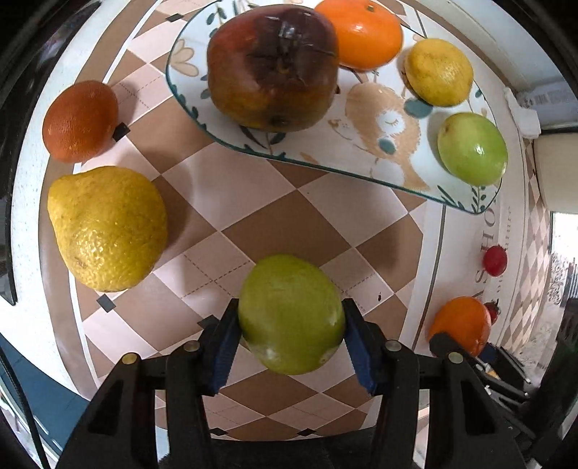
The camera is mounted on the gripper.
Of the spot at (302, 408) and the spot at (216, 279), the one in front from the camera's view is the spot at (216, 279).
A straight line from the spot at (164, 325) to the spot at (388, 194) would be 6.8 inches long.
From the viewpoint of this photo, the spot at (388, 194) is 5.4 inches away.
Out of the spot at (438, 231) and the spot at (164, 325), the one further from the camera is the spot at (438, 231).
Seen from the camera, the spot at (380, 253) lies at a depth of 5.5 inches.
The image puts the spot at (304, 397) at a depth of 5.8 inches.
